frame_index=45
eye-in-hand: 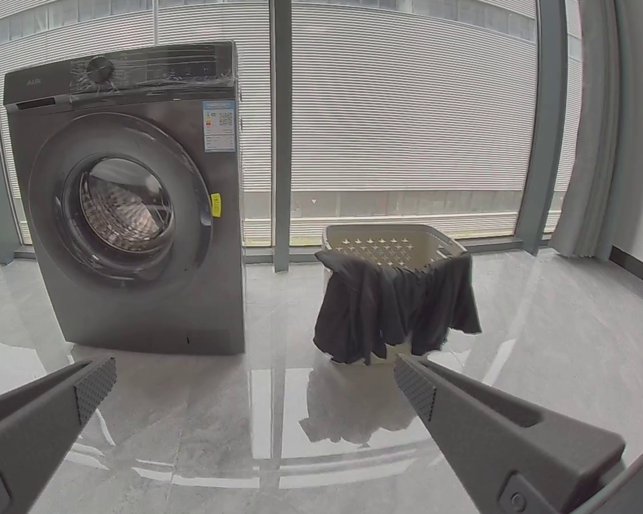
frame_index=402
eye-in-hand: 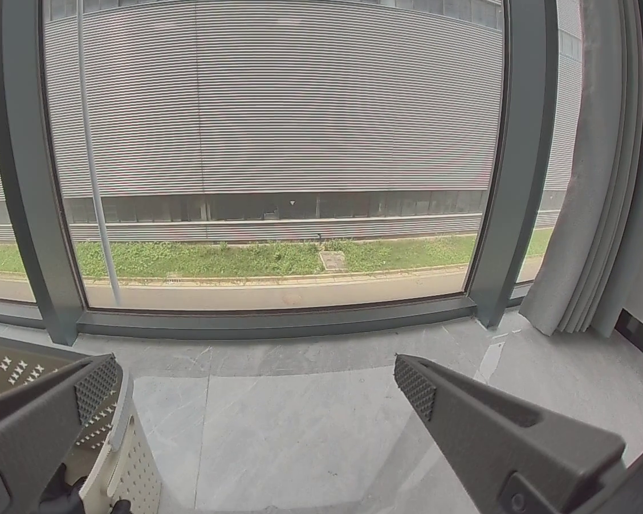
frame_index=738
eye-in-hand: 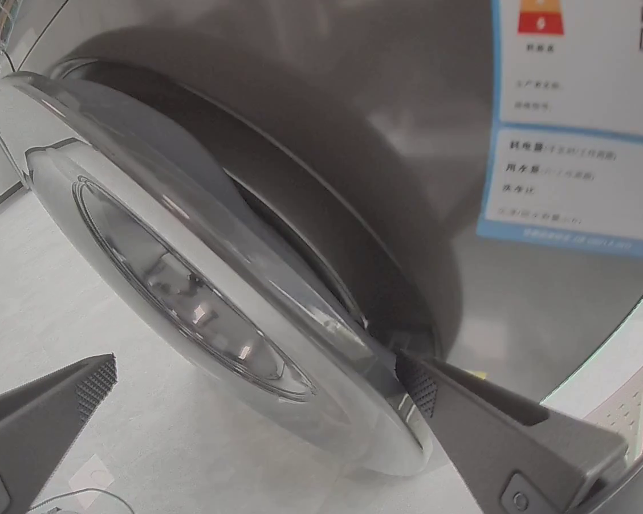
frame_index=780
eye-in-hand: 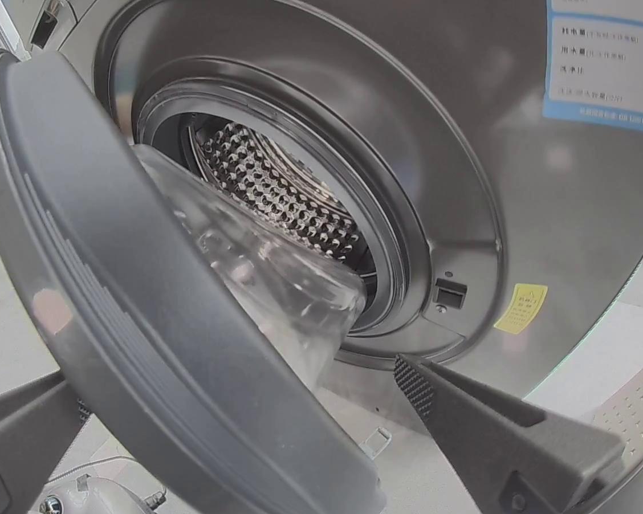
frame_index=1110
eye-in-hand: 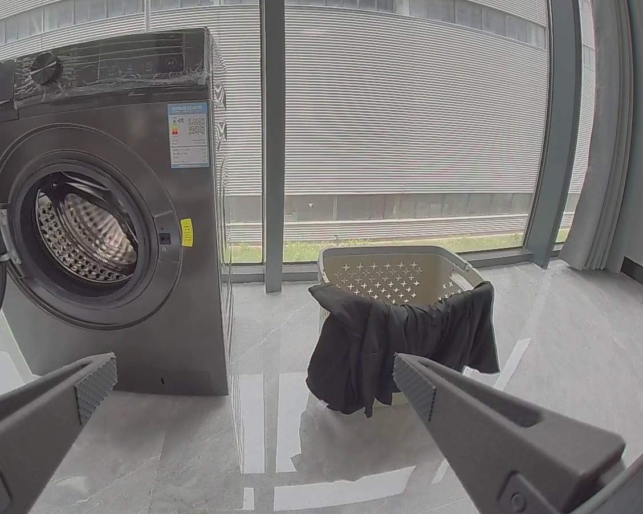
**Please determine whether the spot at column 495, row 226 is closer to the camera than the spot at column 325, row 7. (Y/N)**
N

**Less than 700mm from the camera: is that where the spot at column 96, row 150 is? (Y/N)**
Y

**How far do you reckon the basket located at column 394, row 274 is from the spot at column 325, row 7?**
964mm

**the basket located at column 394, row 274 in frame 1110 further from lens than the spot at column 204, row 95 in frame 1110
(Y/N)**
Y

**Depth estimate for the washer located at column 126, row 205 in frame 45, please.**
637mm

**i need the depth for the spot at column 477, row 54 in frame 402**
778mm

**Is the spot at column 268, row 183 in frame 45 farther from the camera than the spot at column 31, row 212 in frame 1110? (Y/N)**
Y

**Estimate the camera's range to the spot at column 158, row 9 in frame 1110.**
723mm

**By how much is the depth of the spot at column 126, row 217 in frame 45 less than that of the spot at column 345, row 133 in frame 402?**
135mm

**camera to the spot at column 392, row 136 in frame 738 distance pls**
77mm

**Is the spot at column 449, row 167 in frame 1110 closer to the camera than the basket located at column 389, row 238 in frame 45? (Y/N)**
N

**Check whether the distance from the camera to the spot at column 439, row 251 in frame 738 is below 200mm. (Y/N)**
Y

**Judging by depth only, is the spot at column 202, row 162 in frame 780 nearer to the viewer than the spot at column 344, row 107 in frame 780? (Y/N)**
N

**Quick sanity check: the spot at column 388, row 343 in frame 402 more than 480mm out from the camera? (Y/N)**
Y

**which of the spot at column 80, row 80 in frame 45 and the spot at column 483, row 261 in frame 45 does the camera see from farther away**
the spot at column 483, row 261 in frame 45

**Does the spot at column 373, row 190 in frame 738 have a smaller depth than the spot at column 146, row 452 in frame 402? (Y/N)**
Y

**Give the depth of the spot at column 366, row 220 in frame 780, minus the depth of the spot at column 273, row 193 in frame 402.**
-631mm

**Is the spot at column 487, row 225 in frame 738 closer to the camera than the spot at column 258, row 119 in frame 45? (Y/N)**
Y

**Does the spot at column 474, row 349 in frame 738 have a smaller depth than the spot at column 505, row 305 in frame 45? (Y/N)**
Y

